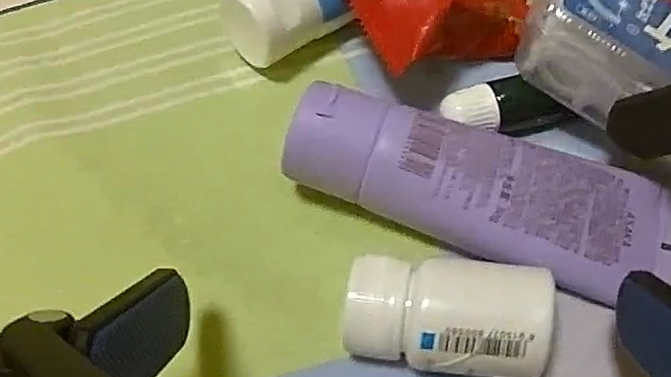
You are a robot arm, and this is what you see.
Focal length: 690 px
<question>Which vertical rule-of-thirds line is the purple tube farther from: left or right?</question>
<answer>left</answer>
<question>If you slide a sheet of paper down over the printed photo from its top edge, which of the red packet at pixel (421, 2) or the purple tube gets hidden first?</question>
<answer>the red packet</answer>
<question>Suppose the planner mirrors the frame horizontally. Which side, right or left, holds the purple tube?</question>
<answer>left</answer>
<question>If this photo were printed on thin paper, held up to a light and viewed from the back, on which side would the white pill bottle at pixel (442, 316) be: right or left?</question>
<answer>left</answer>
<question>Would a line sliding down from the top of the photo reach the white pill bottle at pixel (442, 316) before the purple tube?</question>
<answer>no</answer>
